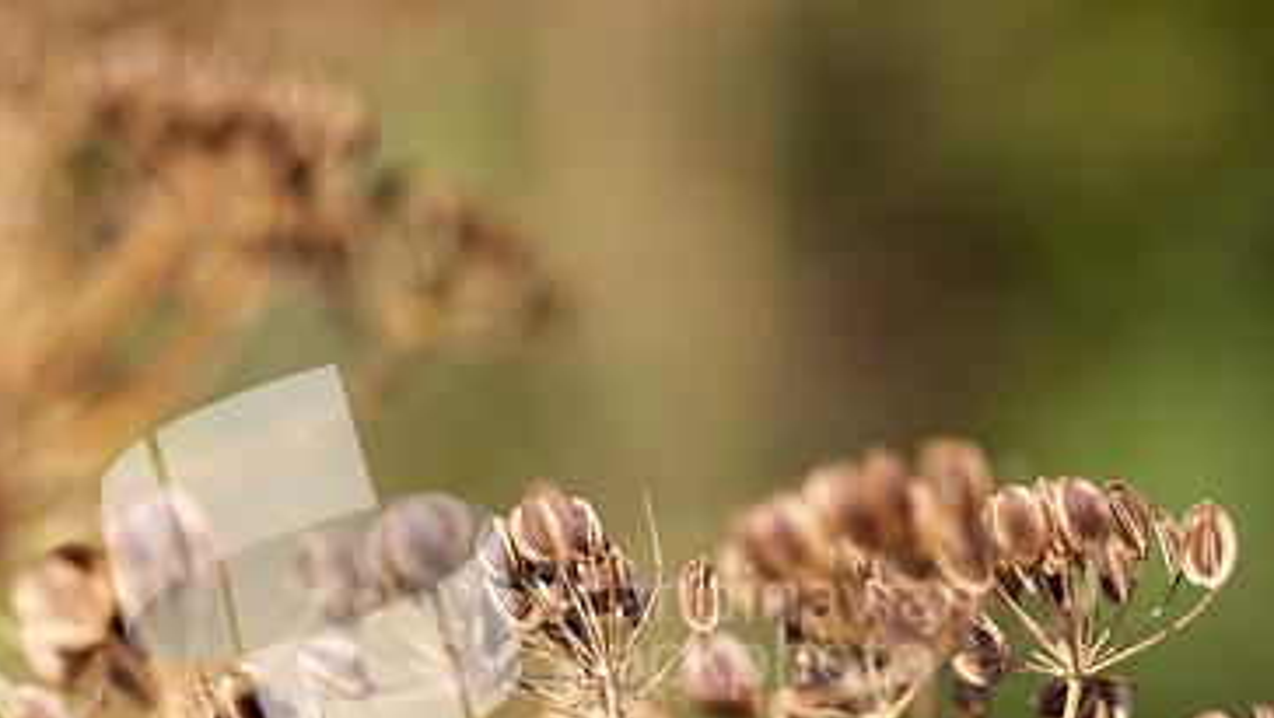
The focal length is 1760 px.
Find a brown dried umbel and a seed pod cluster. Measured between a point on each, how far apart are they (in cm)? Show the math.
Brown dried umbel: pixel (866, 579), depth ~ 10.0 cm
Seed pod cluster: pixel (568, 583), depth ~ 10.1 cm
Offset in the image plane ~ 1.7 cm
Depth offset = 10.1 - 10.0 = 0.1 cm
Straight-line distance = sqrt(offset in the image plane**2 + depth offset**2) = sqrt(1.7**2 + 0.1**2) = 1.7 cm
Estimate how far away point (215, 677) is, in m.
0.102
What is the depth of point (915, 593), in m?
0.100
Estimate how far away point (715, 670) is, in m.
0.119
